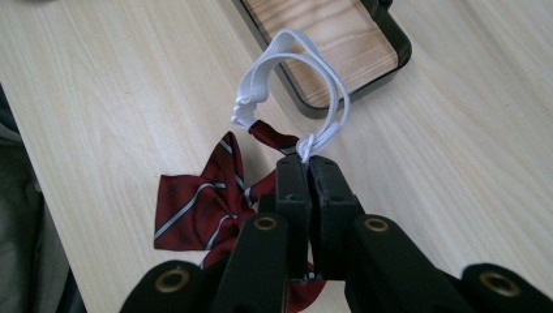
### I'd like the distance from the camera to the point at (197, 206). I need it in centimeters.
23.1 centimeters or so.

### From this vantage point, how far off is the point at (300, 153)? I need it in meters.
Somewhere near 0.125 meters.

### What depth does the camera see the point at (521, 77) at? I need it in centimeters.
Estimated at 24.3 centimeters.

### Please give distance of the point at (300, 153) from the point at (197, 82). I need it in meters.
Around 0.167 meters, point to point.

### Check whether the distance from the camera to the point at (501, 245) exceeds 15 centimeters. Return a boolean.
True

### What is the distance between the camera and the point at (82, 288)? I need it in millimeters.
It's 230 millimeters away.

